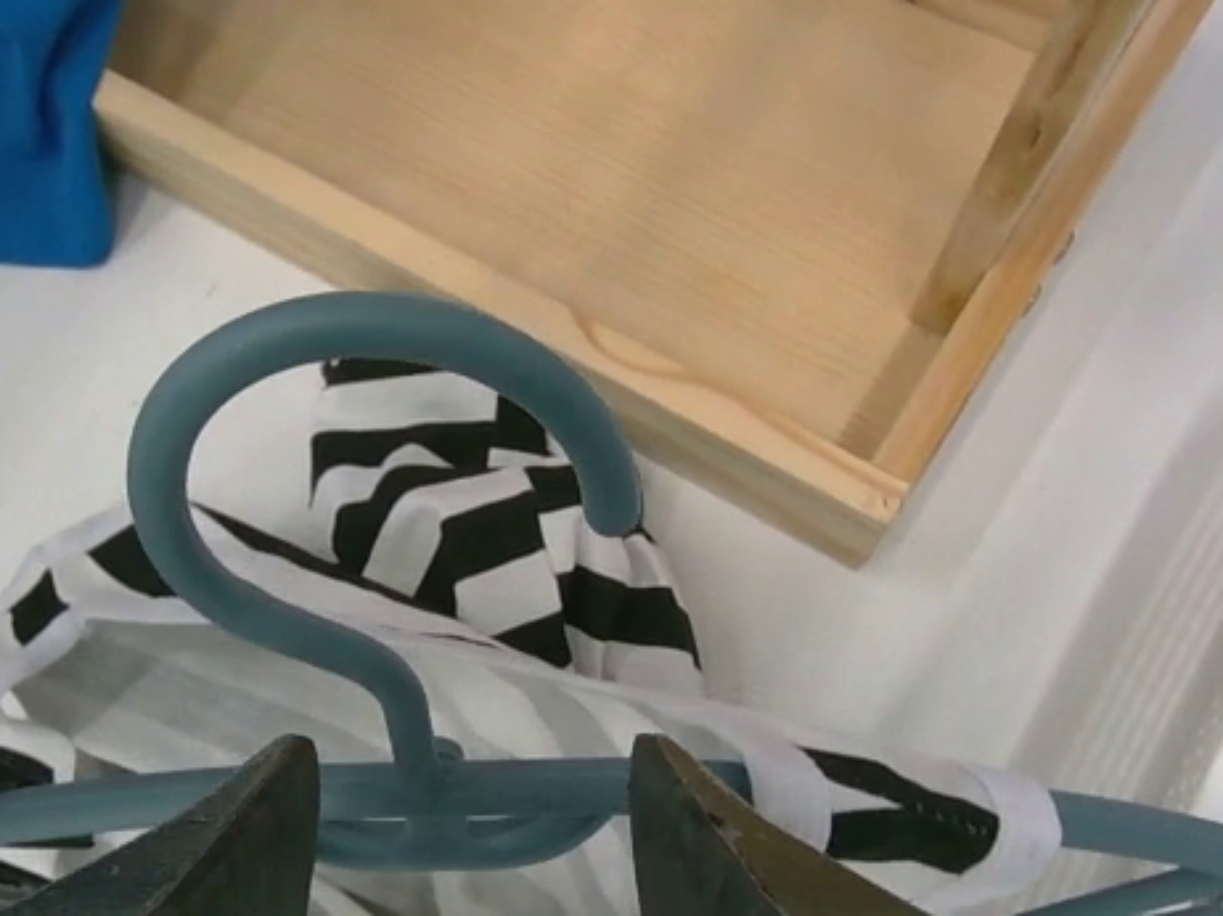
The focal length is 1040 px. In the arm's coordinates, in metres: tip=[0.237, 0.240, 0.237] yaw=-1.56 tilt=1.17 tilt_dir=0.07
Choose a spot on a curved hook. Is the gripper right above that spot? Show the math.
Curved hook: at (342, 324)
Where the gripper would land: (485, 772)
Error right in the image ≈ -0.003 m
Error up in the image ≈ 0.029 m
Image right, in the arm's axes = (cos(yaw), sin(yaw)) = (cos(-1.56), sin(-1.56)) = (0.011, -1.000)
Image up, in the arm's axes = (-sin(yaw), cos(yaw)) = (1.000, 0.011)
Move = error right × image right + error up × image up = -0.003 × (0.011, -1.000) + 0.029 × (1.000, 0.011) = (0.029, 0.003) m
Goal = tip + move = (0.237, 0.240) + (0.029, 0.003) = (0.266, 0.243) m
Length of the move = √(0.029² + 0.003²) = 0.029 m
Lined up (within 0.02 m)? 0.029 ≥ 0.02, so no
